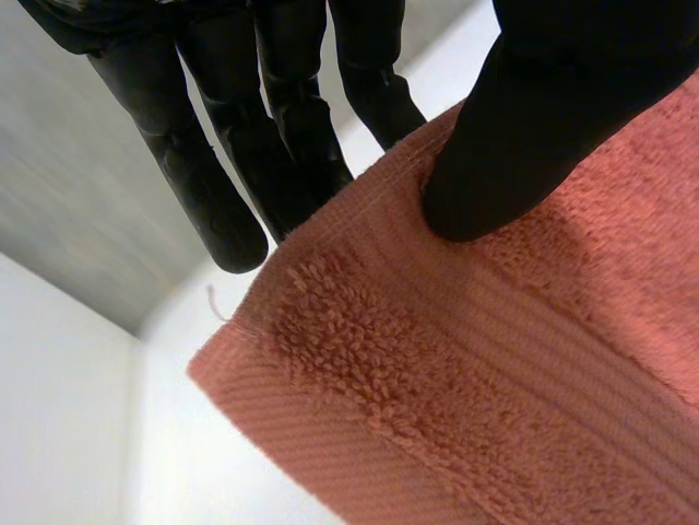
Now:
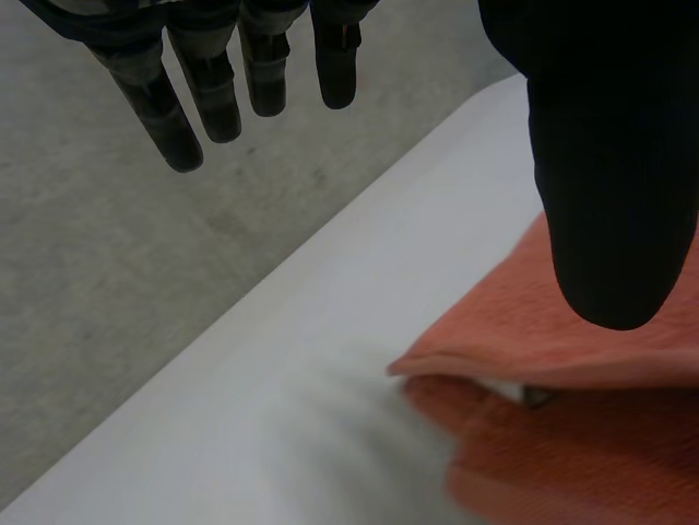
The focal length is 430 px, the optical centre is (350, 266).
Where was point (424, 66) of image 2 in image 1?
out of view
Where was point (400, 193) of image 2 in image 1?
out of view
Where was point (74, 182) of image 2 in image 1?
out of view
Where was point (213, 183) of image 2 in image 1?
out of view
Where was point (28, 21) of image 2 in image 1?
out of view
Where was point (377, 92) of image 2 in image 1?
out of view
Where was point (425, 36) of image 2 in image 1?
out of view
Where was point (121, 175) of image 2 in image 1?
out of view
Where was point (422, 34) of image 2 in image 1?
out of view
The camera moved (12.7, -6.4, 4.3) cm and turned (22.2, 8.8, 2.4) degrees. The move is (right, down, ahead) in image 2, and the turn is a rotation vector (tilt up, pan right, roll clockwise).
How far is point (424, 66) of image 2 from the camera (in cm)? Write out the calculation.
Match in image 1: out of view, so can't triangulate
Estimated depth ≈ 85.6 cm
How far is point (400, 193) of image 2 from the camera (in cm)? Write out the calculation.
Match in image 1: out of view, so can't triangulate
Estimated depth ≈ 64.3 cm
